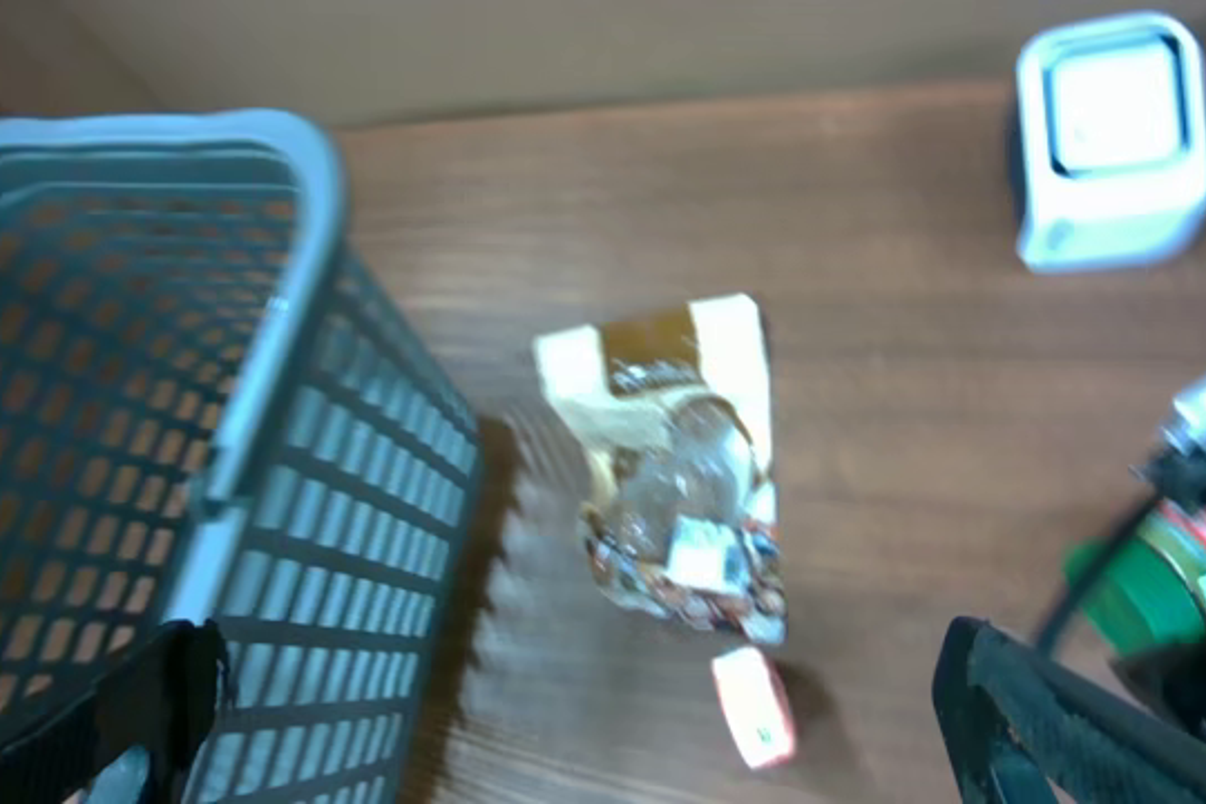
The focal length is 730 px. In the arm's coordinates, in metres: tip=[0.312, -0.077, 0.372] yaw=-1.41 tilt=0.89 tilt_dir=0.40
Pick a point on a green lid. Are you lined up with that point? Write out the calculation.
Green lid: pixel (1142, 610)
Spot straight below the gripper: (739, 698)
Offset right in the image ≈ 0.193 m
Offset up in the image ≈ 0.040 m
Image right, in the arm's axes = (cos(yaw), sin(yaw)) = (cos(-1.41), sin(-1.41)) = (0.160, -0.987)
Image up, in the arm's axes = (-sin(yaw), cos(yaw)) = (0.987, 0.160)
Move = offset right * image right + offset up * image up = 0.193 * (0.160, -0.987) + 0.040 * (0.987, 0.160) = (0.070, -0.184) m
Goal = tip + move = (0.312, -0.077) + (0.070, -0.184) = (0.382, -0.261) m
Distance to move = sqrt(0.070^2 + (-0.184)^2) = 0.197 m
Lined up (within 0.02 m)? 0.197 >= 0.02, so no
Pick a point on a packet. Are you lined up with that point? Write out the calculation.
Packet: pixel (655, 387)
Spot straight below the gripper: (739, 698)
Offset right in the image ≈ -0.043 m
Offset up in the image ≈ 0.194 m
Image right, in the arm's axes = (cos(yaw), sin(yaw)) = (cos(-1.41), sin(-1.41)) = (0.160, -0.987)
Image up, in the arm's axes = (-sin(yaw), cos(yaw)) = (0.987, 0.160)
Move = offset right * image right + offset up * image up = -0.043 * (0.160, -0.987) + 0.194 * (0.987, 0.160) = (0.185, 0.073) m
Goal = tip + move = (0.312, -0.077) + (0.185, 0.073) = (0.497, -0.004) m
Distance to move = sqrt(0.185^2 + 0.073^2) = 0.199 m
Lined up (within 0.02 m)? 0.199 >= 0.02, so no
